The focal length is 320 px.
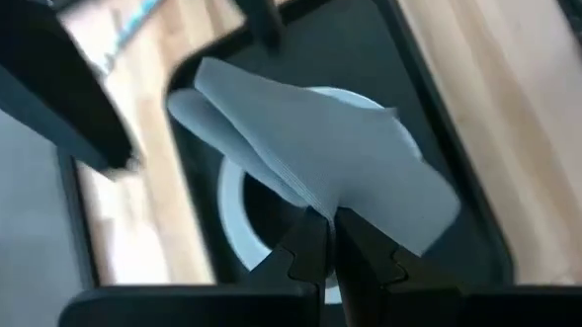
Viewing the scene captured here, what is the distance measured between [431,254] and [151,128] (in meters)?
0.469

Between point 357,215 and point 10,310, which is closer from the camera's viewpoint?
point 357,215

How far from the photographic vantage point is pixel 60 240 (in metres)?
0.574

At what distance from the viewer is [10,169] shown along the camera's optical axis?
2.076 ft

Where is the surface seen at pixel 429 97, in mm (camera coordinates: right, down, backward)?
(172, -82, -392)

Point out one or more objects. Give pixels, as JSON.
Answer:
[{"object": "grey napkin", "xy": [317, 153]}]

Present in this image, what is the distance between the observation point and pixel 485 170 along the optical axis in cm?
39.0

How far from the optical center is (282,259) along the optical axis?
68 millimetres

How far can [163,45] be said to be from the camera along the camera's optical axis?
55.9 centimetres

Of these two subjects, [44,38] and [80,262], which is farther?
[80,262]

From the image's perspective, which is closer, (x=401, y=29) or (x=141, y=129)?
(x=401, y=29)

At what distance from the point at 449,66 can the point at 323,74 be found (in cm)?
16.8

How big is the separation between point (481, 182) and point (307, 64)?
279 millimetres

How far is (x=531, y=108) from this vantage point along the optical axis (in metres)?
0.382

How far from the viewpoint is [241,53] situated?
493mm

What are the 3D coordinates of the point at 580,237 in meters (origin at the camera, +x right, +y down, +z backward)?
(0.334, 0.085, -0.355)

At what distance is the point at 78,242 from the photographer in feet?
1.791

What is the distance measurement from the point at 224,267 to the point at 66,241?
0.314 m
